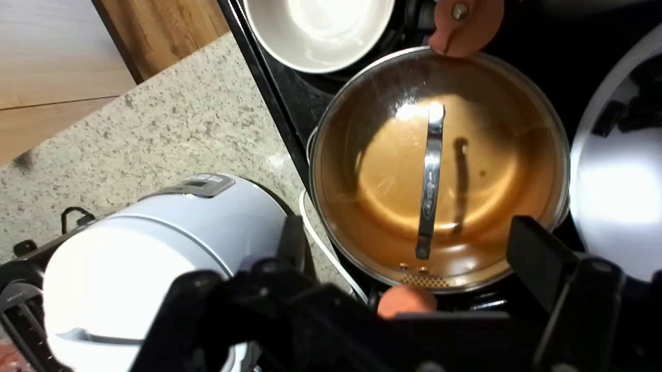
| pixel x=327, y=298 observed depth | 3.7 in |
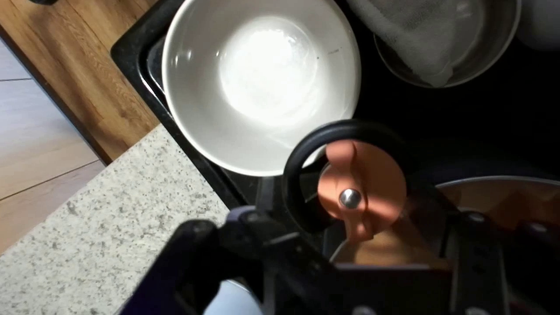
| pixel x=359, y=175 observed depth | 7.2 in |
